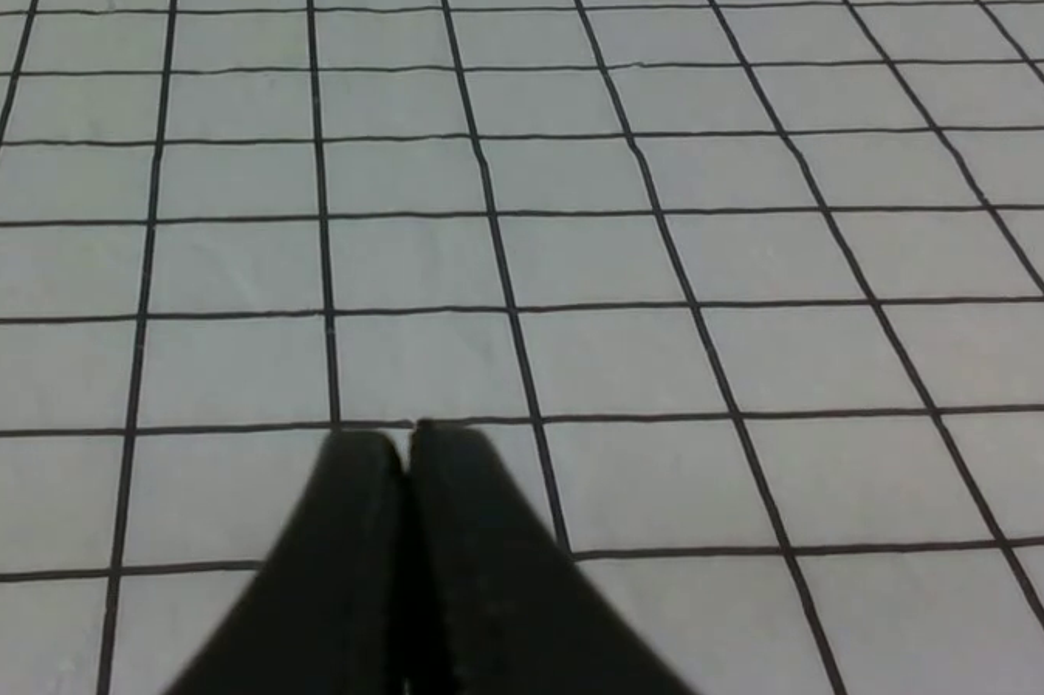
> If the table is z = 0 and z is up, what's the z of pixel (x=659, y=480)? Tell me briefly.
Relative to the table, the height of pixel (x=659, y=480) is 0 mm.
